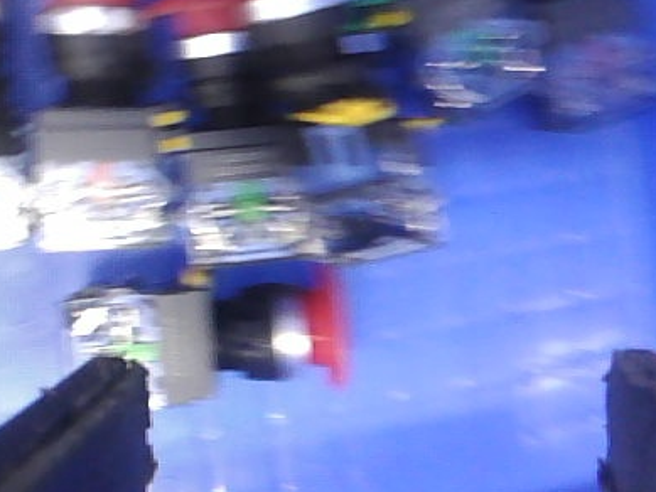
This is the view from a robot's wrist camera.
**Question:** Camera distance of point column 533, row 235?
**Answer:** Approximately 27.9cm

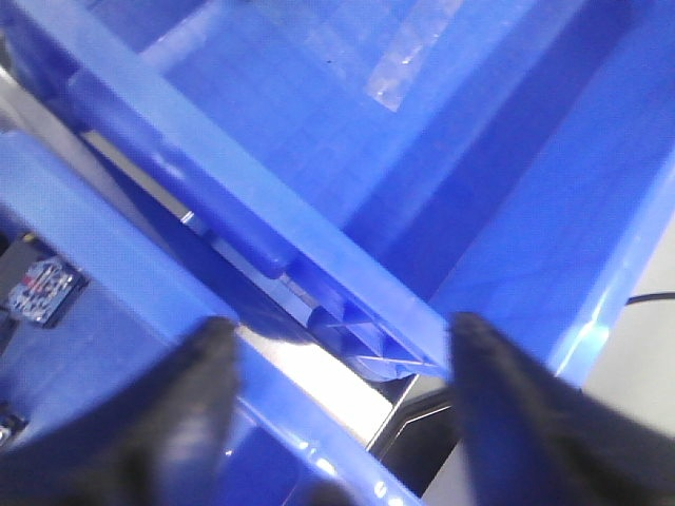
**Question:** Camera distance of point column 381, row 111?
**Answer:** Approximately 39.3cm

